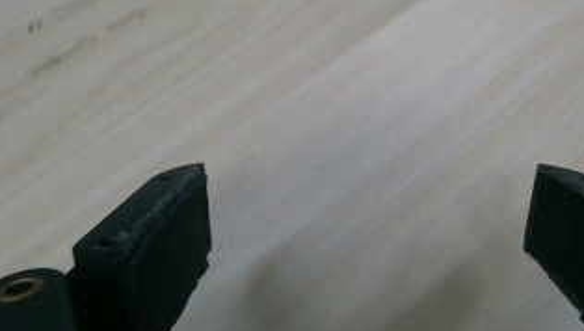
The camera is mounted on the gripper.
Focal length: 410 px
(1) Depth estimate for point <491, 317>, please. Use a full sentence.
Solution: Point <491, 317> has a depth from the camera of 4.2 inches.
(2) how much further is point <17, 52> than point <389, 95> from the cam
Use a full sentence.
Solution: Along the optical axis, point <17, 52> is offset behind point <389, 95> by 1.3 inches.
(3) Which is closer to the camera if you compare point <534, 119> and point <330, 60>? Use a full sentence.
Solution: Weighing point <534, 119> against point <330, 60> for camera distance, the nearer is point <534, 119>.
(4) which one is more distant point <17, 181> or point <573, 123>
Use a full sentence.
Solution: Of point <17, 181> and point <573, 123>, the more distant from the viewpoint is point <17, 181>.
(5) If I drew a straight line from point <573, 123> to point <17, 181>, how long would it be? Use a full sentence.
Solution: The actual distance between point <573, 123> and point <17, 181> is close to 7.5 inches.
